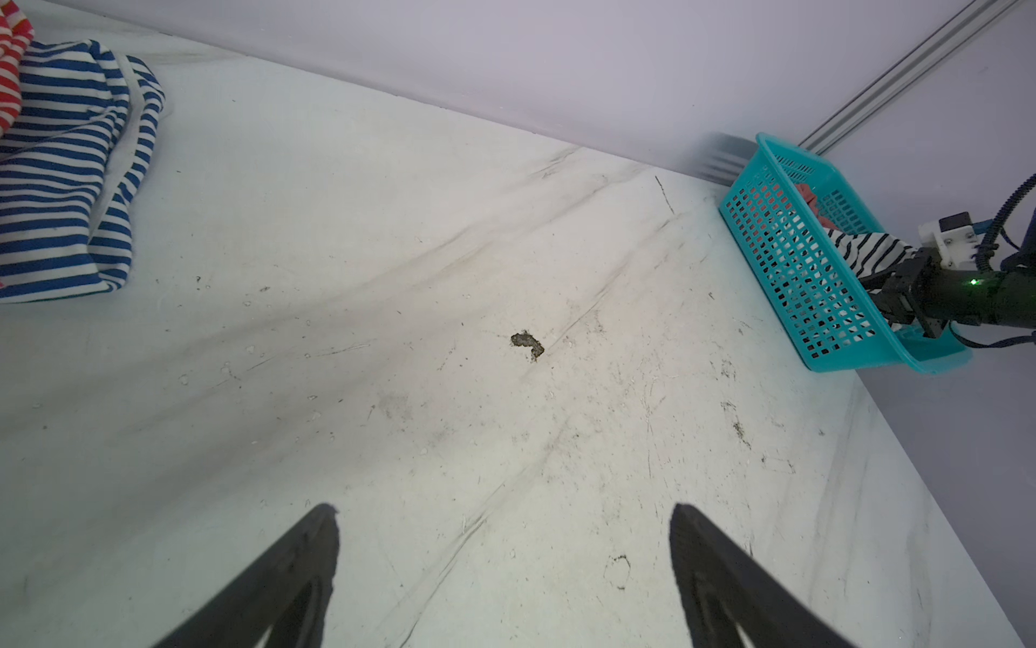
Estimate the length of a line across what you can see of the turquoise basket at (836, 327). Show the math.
Physical size ~ 30.1 cm
Edge pixels: (749, 163), (892, 363)
Apparent size = sqrt((892 - 749)**2 + (363 - 163)**2) = 246 px
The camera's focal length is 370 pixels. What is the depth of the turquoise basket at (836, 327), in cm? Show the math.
Distance from the camera = focal length * physical size / apparent size = 370 * 30.1 / 246 = 45.3 cm
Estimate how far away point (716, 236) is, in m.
0.556
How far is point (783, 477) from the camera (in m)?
0.380
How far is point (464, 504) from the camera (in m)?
0.235
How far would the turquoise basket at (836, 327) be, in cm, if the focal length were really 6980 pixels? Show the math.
Distance from the camera = focal length * physical size / apparent size = 6980 * 30.1 / 246 = 854.1 cm
